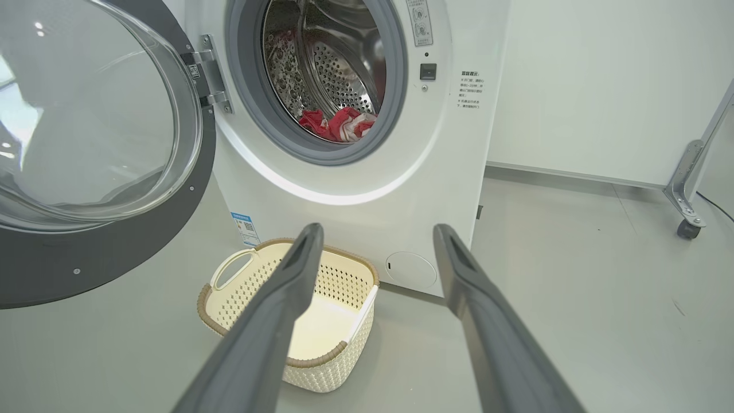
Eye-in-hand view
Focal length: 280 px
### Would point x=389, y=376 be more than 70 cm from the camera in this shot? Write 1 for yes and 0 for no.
0

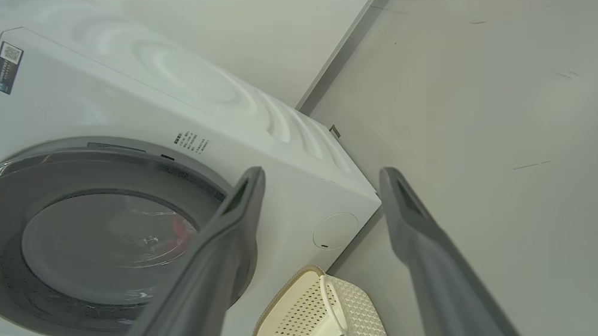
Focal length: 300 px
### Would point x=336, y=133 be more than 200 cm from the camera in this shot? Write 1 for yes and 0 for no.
0

